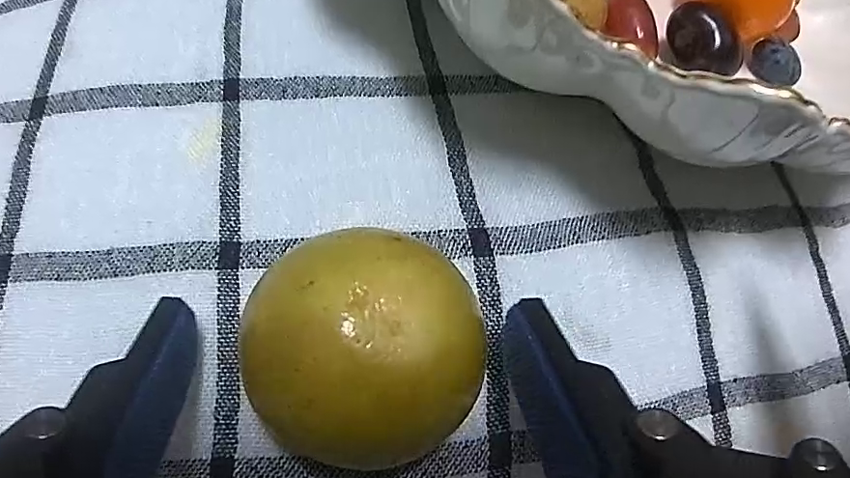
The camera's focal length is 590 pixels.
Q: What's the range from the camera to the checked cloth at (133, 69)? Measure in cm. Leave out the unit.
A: 17.2
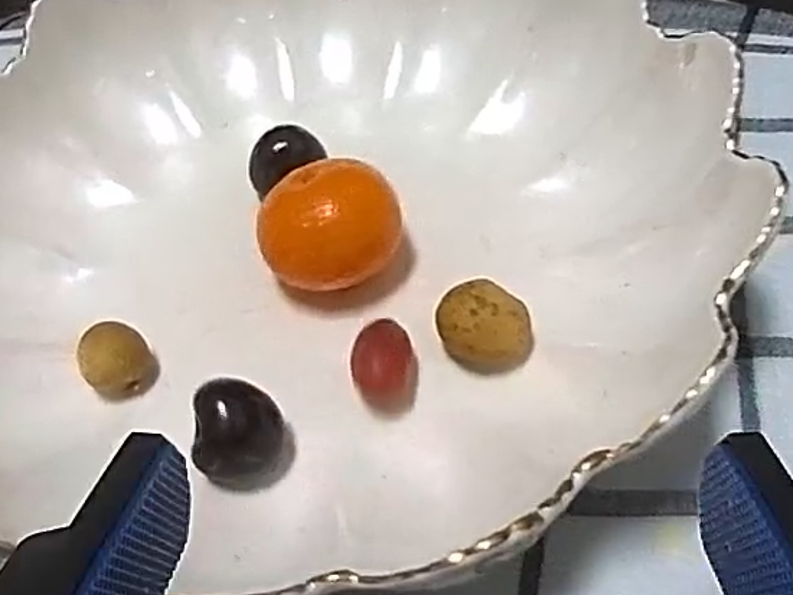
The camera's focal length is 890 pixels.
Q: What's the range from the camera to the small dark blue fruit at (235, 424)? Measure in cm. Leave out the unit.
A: 23.8
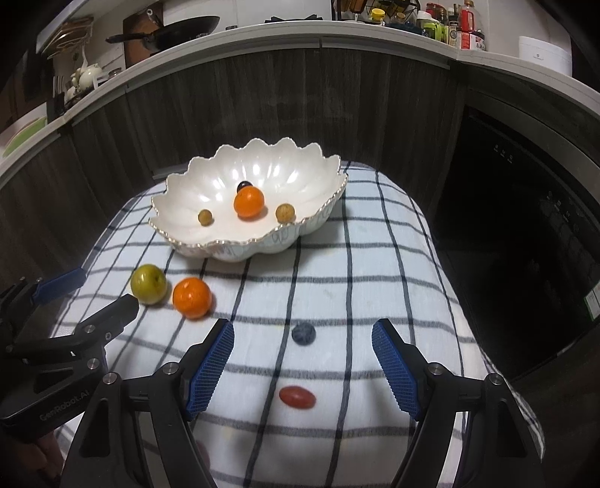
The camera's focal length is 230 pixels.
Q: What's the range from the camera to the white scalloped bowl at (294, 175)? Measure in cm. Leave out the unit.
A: 38.2
